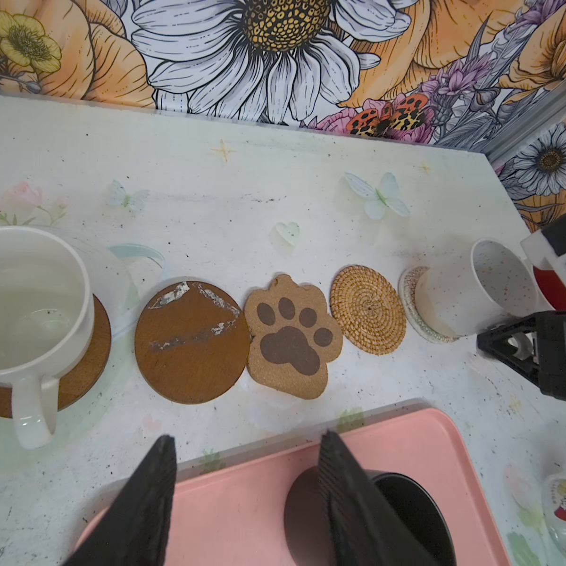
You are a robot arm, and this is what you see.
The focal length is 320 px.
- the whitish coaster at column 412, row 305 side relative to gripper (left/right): right
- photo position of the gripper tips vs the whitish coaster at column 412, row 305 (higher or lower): lower
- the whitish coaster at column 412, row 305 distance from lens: 415 mm
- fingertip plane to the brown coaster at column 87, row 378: 137 mm
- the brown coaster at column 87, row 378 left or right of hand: left
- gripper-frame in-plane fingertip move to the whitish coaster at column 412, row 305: 217 mm right and 134 mm down
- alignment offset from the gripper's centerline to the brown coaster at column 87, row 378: 130 mm left and 101 mm down
